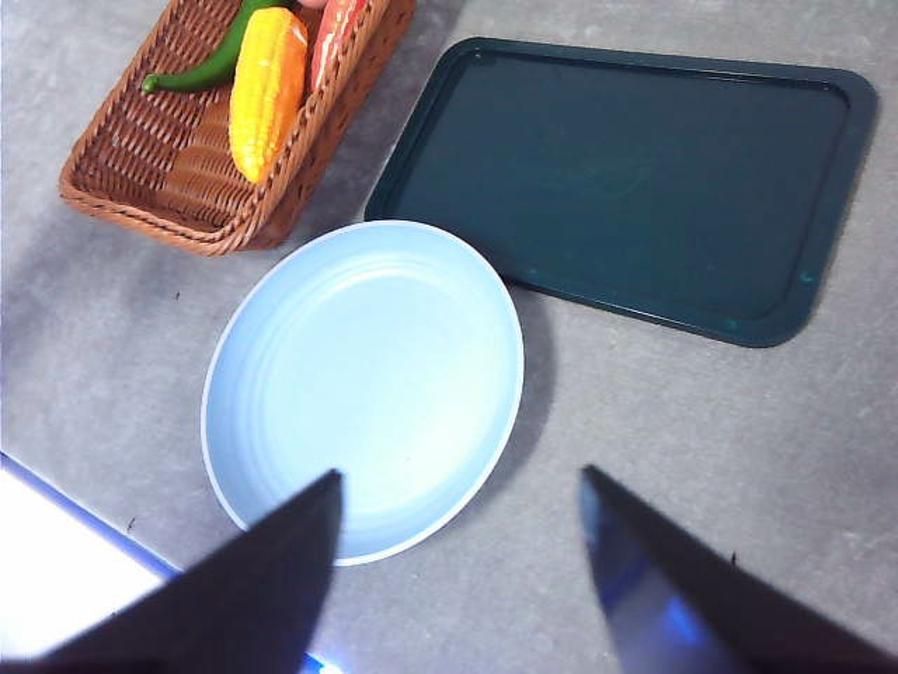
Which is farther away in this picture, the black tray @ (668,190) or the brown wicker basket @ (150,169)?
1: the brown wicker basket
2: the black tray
1
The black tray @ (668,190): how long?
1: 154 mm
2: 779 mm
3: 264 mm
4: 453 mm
3
